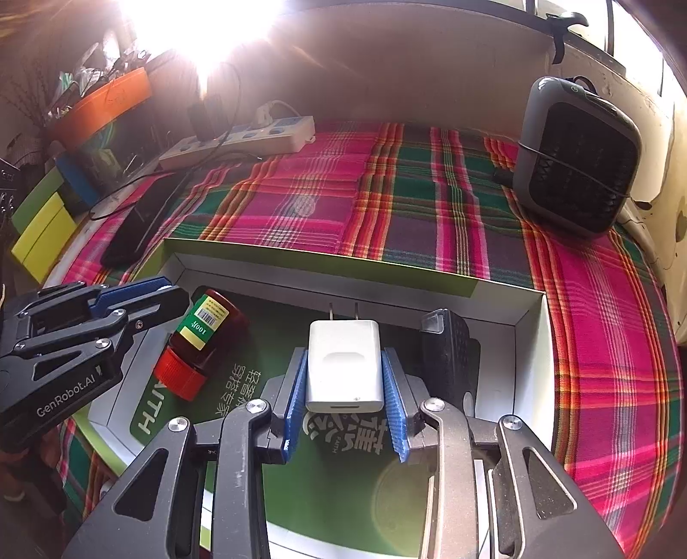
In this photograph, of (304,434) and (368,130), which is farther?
(368,130)

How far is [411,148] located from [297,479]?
1.052ft

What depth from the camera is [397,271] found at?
0.123m

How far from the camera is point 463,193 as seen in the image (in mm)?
211

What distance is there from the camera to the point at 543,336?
9.4 centimetres

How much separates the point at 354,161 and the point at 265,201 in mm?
103

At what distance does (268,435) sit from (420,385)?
5.6 cm

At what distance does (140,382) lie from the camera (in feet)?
0.419

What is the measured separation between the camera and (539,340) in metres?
0.097

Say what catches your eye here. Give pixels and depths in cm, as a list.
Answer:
- box (326, 257): 13.1 cm

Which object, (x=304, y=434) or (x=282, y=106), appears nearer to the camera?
(x=304, y=434)

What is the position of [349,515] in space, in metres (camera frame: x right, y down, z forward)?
(0.003, 0.102, 0.087)

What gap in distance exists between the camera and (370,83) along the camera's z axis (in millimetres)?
287

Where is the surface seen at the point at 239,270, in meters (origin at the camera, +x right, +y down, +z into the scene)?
(-0.064, -0.012, 0.158)

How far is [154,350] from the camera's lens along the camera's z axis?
142 millimetres

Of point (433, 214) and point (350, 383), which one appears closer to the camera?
point (350, 383)

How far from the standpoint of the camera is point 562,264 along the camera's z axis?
154 mm

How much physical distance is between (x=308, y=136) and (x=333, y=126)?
0.194 feet
